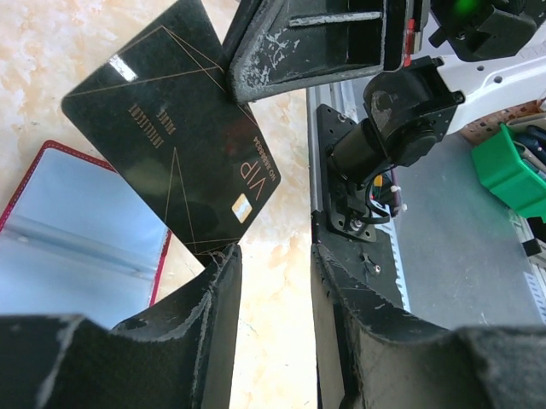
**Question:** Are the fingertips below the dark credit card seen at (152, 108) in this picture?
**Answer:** Yes.

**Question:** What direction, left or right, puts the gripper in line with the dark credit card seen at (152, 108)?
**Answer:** Left, no doubt.

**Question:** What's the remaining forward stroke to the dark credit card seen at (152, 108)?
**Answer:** 0.8 centimeters from the fingertips.

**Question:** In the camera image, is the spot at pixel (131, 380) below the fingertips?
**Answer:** Yes.

